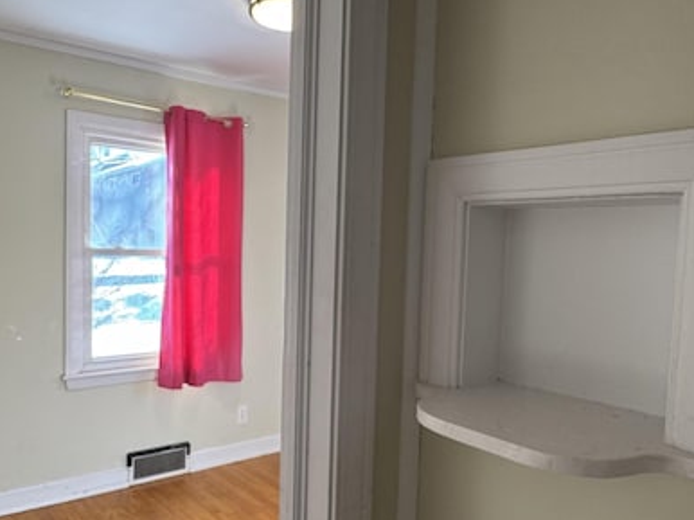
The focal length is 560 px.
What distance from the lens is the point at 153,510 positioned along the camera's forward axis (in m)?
3.00

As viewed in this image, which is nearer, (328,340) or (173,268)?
(328,340)

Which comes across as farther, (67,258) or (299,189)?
(67,258)

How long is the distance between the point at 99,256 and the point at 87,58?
3.63ft

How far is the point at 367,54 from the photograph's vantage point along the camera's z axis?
0.80 meters

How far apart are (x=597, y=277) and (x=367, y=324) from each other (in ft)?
1.04

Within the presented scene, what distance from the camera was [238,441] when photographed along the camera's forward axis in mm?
3798

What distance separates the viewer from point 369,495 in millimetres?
833

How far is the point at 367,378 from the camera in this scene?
2.68ft

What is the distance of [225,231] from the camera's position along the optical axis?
354 centimetres

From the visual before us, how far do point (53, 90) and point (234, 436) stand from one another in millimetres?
2437

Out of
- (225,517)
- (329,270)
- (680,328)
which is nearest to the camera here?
(680,328)

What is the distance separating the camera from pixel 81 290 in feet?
10.2

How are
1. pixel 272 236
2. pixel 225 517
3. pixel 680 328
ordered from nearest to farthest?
pixel 680 328
pixel 225 517
pixel 272 236

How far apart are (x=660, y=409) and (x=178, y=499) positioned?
3.06m

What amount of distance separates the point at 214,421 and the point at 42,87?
7.48 feet

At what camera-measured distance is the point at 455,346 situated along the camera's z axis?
84cm

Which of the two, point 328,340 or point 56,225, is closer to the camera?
point 328,340

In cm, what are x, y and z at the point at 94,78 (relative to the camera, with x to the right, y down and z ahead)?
(-143, -102, 309)

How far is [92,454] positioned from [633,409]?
319cm

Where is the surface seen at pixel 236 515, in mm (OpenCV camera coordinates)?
(-618, 1424, 3002)

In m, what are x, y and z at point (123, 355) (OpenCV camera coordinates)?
(-1.36, 0.58, 3.28)

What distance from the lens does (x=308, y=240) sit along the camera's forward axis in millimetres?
825
